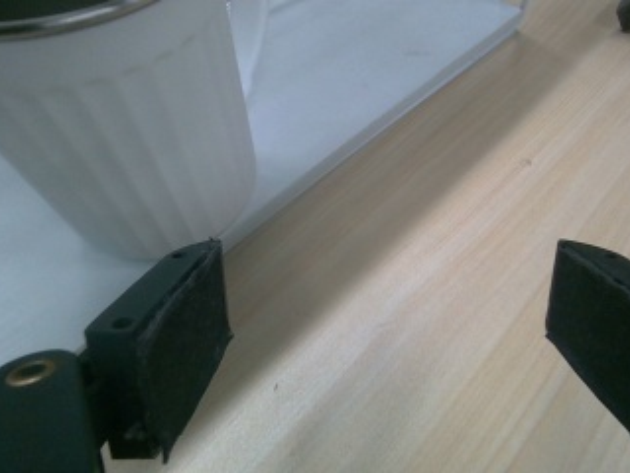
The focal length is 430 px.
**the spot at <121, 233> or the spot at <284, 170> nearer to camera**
spot at <121, 233>

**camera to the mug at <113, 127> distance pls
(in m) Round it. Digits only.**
0.12

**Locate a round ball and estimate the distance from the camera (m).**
Round ball not found.

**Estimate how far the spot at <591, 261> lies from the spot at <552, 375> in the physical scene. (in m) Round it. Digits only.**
0.10

